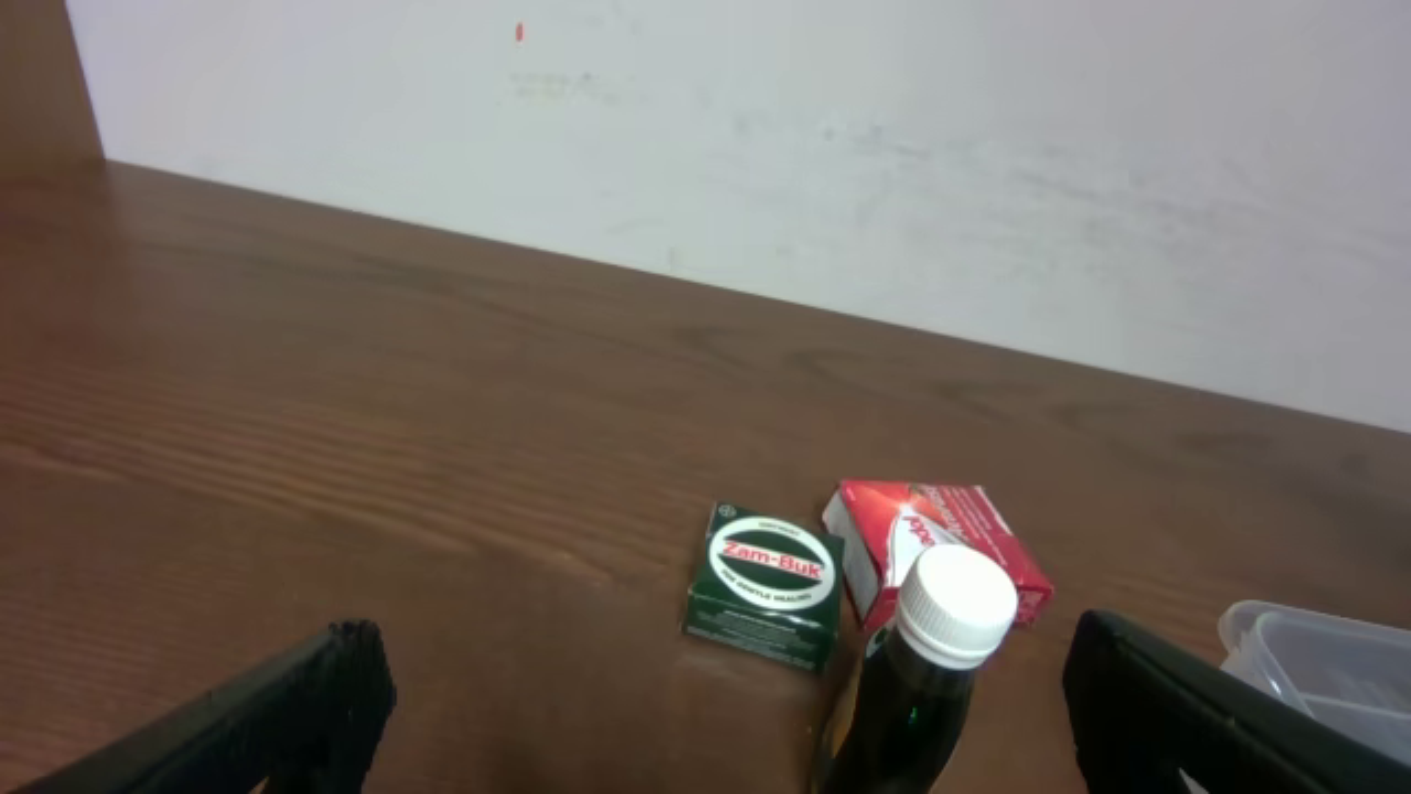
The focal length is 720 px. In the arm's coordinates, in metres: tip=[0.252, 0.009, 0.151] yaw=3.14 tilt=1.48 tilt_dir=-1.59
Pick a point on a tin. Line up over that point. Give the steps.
Tin: pixel (763, 581)
Spot straight below the gripper: below the picture
Offset right in the picture ≈ 0.052 m
Offset up in the picture ≈ 0.151 m
Picture right, in the arm's axes = (cos(yaw), sin(yaw)) = (cos(3.14), sin(3.14)) = (-1.000, 0.002)
Picture up, in the arm's axes = (-sin(yaw), cos(yaw)) = (-0.002, -1.000)
Move = offset right · picture right + offset up · picture up = 0.052 · (-1.000, 0.002) + 0.151 · (-0.002, -1.000) = (-0.052, -0.151) m
Goal = tip + move = (0.252, 0.009) + (-0.052, -0.151) = (0.200, -0.142) m
Distance to move = √((-0.052)² + (-0.151)²) = 0.160 m
Lined up before moving (within 0.02 m)? 0.160 ≥ 0.02, so no
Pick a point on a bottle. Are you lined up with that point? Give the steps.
Bottle: pixel (935, 662)
Spot straight below the gripper: below the picture
Offset right in the picture ≈ 0.078 m
Offset up in the picture ≈ 0.063 m
Picture right, in the arm's axes = (cos(yaw), sin(yaw)) = (cos(3.14), sin(3.14)) = (-1.000, 0.002)
Picture up, in the arm's axes = (-sin(yaw), cos(yaw)) = (-0.002, -1.000)
Move = offset right · picture right + offset up · picture up = 0.078 · (-1.000, 0.002) + 0.063 · (-0.002, -1.000) = (-0.078, -0.063) m
Goal = tip + move = (0.252, 0.009) + (-0.078, -0.063) = (0.174, -0.054) m
Distance to move = √((-0.078)² + (-0.063)²) = 0.100 m
Lined up (within 0.02 m)? 0.100 ≥ 0.02, so no
